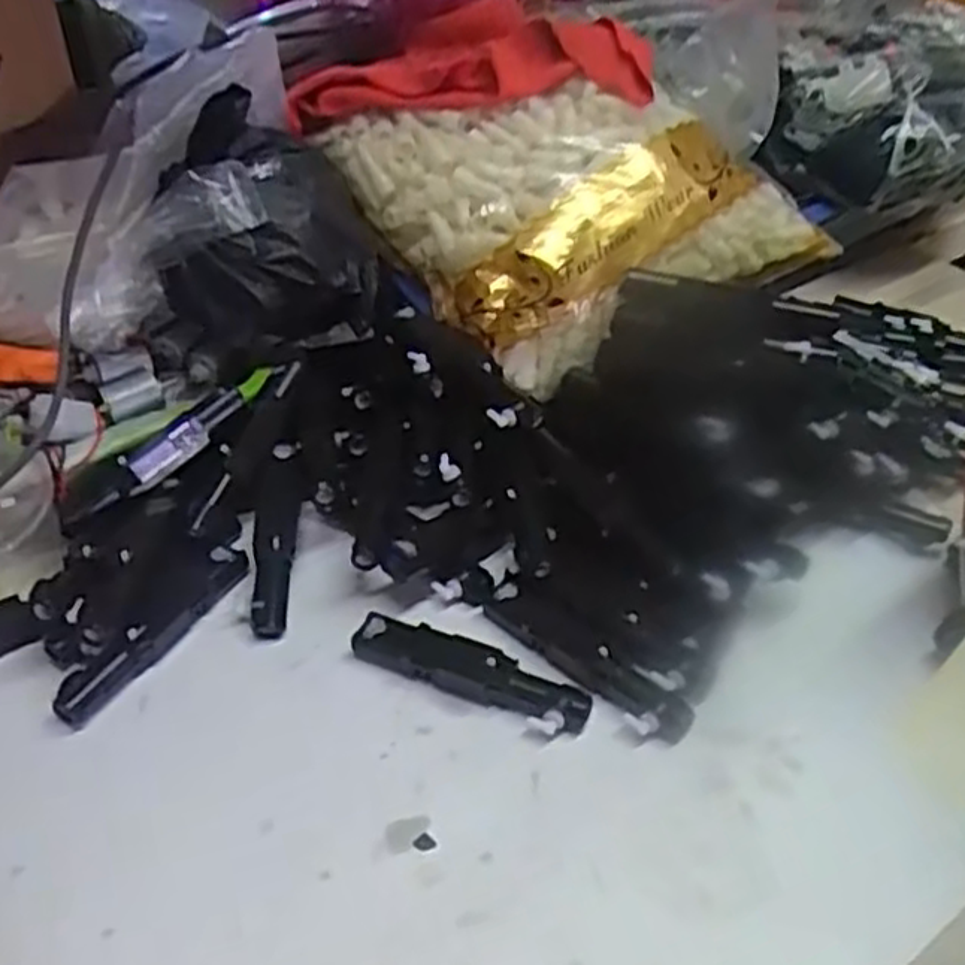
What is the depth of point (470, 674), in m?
0.465
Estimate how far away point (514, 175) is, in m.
0.527
